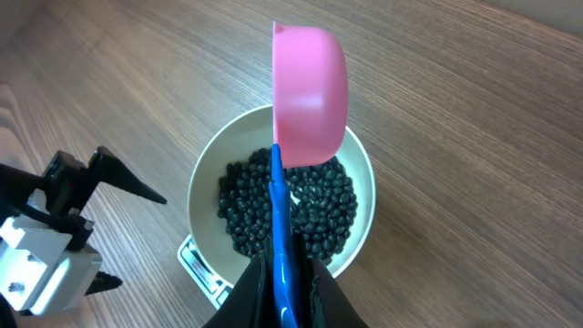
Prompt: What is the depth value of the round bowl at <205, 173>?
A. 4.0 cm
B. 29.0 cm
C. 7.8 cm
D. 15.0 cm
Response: B

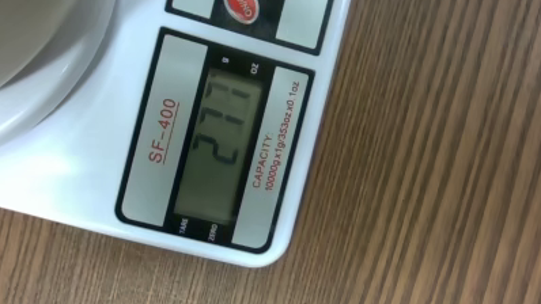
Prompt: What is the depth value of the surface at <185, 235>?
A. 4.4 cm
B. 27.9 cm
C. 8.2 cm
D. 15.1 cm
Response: D

